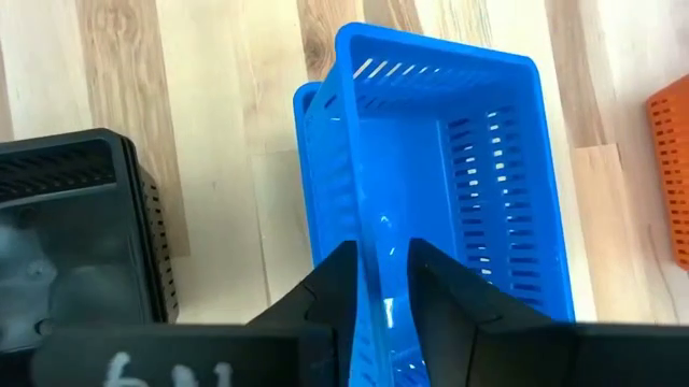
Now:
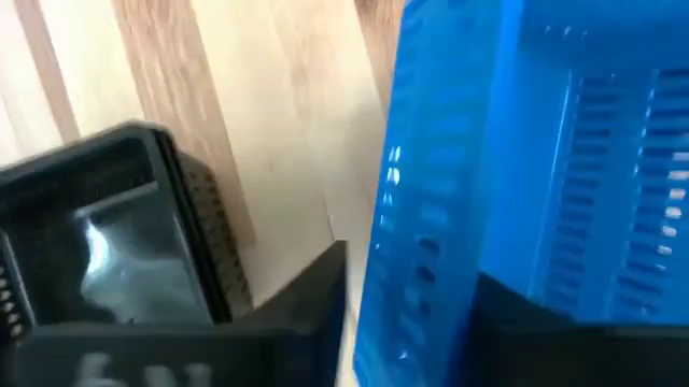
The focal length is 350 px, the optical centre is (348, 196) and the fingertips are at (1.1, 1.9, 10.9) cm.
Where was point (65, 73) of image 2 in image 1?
[7, 69]
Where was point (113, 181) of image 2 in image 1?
[67, 177]
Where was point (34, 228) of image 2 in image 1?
out of view
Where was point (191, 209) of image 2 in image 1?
[143, 213]
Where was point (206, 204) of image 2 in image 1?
[151, 211]
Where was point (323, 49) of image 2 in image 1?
[275, 94]
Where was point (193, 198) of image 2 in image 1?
[145, 204]
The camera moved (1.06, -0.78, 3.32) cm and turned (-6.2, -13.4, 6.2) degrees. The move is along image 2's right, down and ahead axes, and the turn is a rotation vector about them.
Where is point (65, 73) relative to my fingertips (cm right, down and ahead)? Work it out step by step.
Same point in image 1: (7, 69)
Lens distortion: small
With the camera's turn undone = (7, 69) rotated by (6.2, 13.4, -6.2) degrees = (119, 80)
Parallax in x = 119 - 65 = 54 px
Pixels from centre = 119 - 348 = -229 px
Depth = (focal length * move right - pixels from centre * move ahead) / parallax = (350 * 1.06 - (-229) * 3.32) / 54 = (371 - (-760.28)) / 54 = 1131.28 / 54 = 20.9 cm
Right of the camera: about -17.2 cm
Down from the camera: about -7.5 cm
Offset = (right, down, depth) - fingertips = (-17.2, -7.5, 20.9) - (1.1, 1.9, 10.9) = (-18.3, -9.4, 10.0) cm
Between the fingers? no
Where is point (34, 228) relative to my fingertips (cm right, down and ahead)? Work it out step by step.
Same point in image 1: out of view, so can't triangulate
Estimated depth: about 19.9 cm
Right of the camera: about -18.1 cm
Down from the camera: about 1.8 cm
Offset = (right, down, depth) - fingertips = (-18.1, 1.8, 19.9) - (1.1, 1.9, 10.9) = (-19.2, -0.1, 9.0) cm
Between the fingers? no
